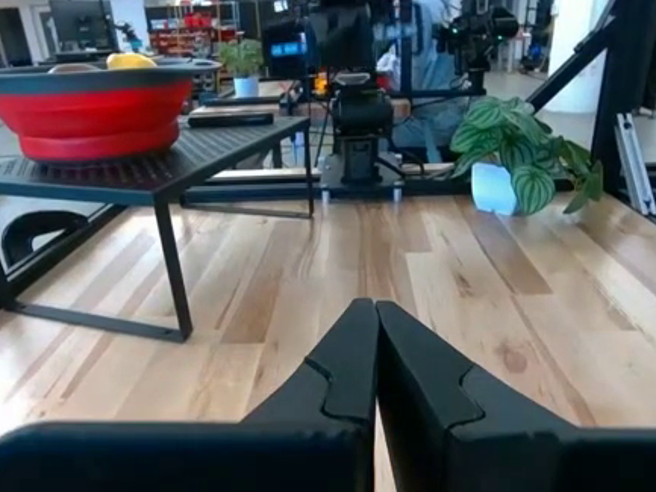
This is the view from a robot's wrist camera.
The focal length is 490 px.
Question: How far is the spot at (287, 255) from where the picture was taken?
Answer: Close to 0.580 m.

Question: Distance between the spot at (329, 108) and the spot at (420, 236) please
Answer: Estimated: 0.261 m.

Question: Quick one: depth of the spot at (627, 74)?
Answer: Its depth is about 0.668 m.

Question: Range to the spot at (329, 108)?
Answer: Roughly 0.738 m from the viewpoint.

